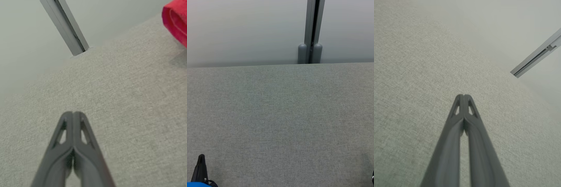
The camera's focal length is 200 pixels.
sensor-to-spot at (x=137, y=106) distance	21.2cm
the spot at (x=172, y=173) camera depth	14.8cm
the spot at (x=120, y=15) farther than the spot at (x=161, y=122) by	46.9cm
